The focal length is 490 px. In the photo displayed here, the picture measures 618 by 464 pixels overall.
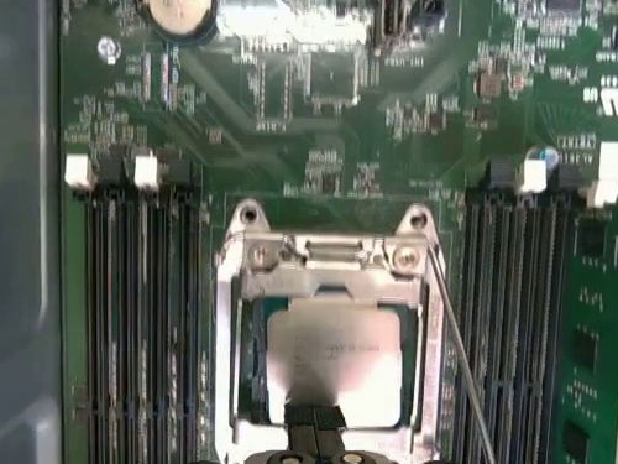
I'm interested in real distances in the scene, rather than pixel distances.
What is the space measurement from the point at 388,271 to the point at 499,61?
78mm

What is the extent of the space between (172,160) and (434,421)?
124mm

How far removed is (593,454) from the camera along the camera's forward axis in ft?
0.487

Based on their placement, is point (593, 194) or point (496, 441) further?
point (496, 441)

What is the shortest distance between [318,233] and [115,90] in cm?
8.2

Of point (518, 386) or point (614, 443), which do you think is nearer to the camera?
point (614, 443)

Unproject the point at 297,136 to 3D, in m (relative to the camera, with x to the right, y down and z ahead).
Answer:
(-0.004, -0.031, 0.162)

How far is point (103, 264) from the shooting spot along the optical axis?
159mm

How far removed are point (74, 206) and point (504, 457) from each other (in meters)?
0.170

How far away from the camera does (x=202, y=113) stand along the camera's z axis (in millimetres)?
160

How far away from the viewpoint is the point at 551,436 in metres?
0.169

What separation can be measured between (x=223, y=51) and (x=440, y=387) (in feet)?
0.442

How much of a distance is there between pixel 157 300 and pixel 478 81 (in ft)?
0.421

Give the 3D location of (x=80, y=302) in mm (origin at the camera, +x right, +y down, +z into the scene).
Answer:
(-77, 24, 161)

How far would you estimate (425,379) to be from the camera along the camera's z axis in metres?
0.168

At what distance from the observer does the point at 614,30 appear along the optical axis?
0.542 feet

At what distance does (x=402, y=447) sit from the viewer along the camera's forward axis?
0.164m

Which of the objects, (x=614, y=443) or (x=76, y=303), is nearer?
(x=614, y=443)

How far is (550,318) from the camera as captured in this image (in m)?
0.168

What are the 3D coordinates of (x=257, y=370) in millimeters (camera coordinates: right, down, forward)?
(-17, 46, 162)

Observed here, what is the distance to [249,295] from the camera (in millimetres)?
160
